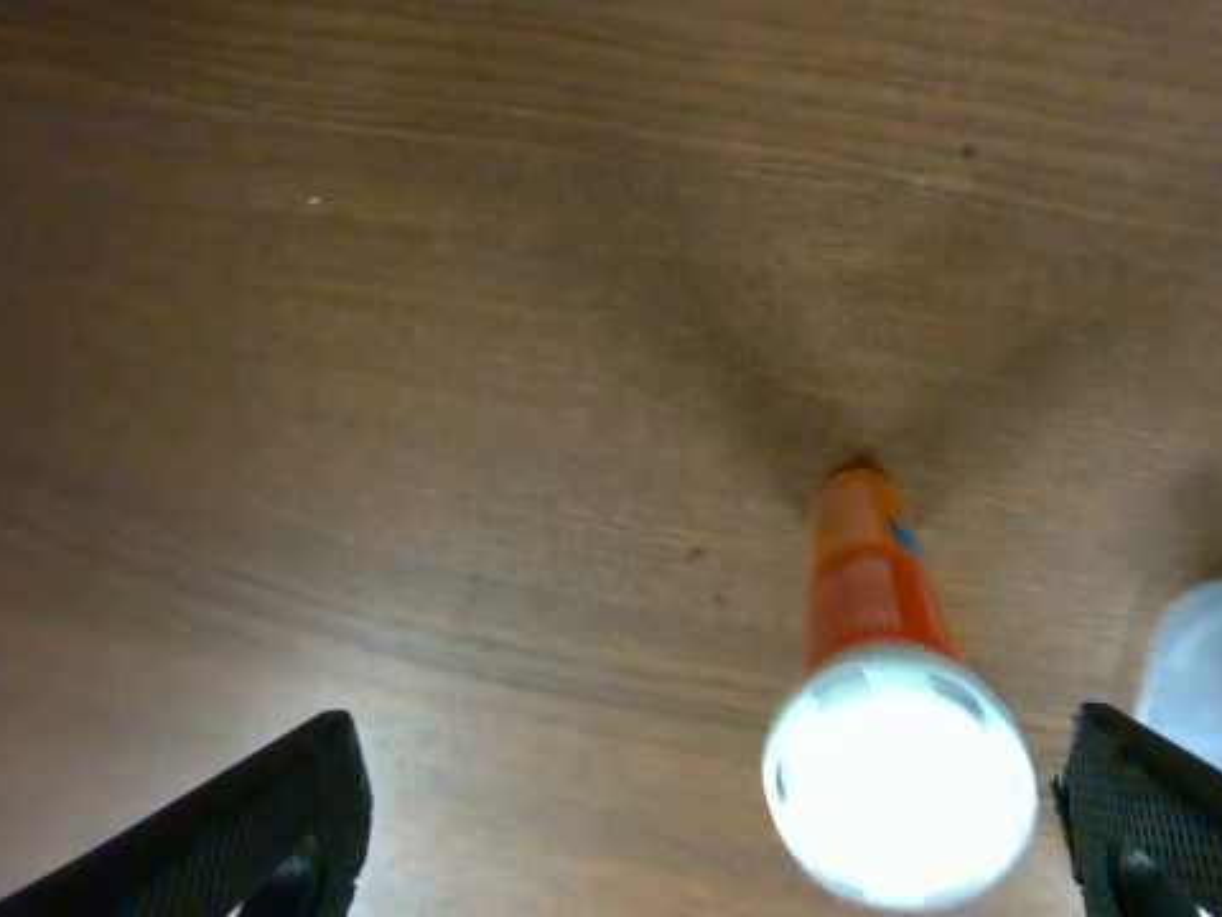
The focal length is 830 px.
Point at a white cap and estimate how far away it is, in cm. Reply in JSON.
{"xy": [899, 775], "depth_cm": 10.7}
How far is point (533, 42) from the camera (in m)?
0.229
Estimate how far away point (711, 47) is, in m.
0.223
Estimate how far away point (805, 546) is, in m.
0.245
